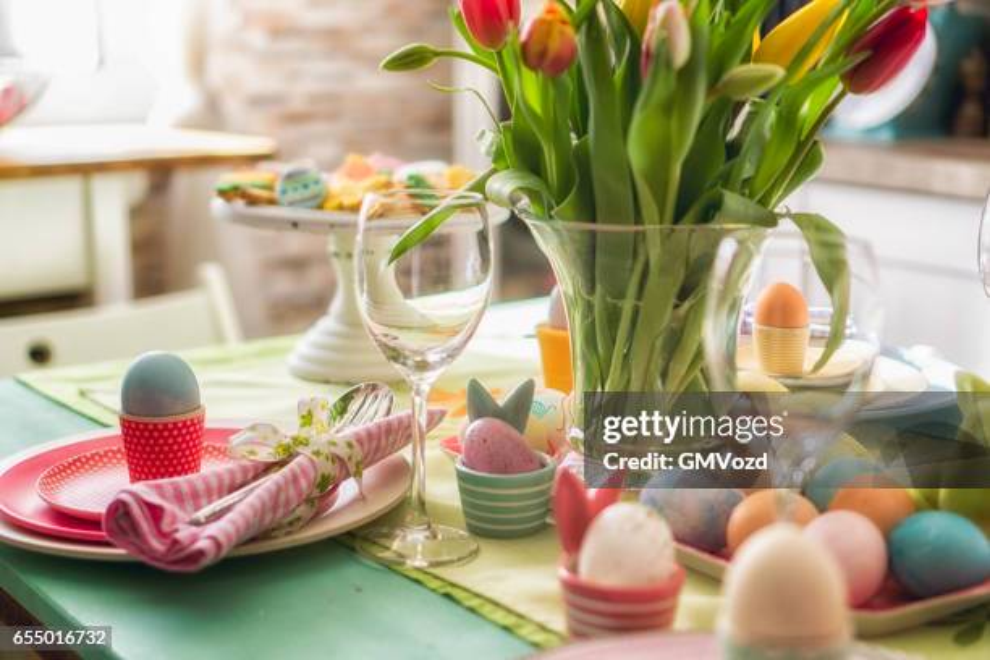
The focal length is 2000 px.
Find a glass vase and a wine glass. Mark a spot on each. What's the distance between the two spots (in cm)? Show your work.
Glass vase: at (638, 301), depth ≈ 124.3 cm
Wine glass: at (423, 332), depth ≈ 121.3 cm
Difference in the image plane ≈ 13.4 cm
Depth difference = 124.3 - 121.3 = 3.0 cm
Distance = sqrt(difference in the image plane^2 + depth difference^2) = sqrt(13.4^2 + 3.0^2) = 13.7 cm
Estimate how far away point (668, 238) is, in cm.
122.6
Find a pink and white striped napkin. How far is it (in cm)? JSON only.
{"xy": [246, 520], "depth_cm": 116.3}
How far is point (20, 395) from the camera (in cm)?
157.4
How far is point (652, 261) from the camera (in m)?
1.23
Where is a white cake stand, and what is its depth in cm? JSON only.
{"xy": [343, 316], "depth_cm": 167.0}
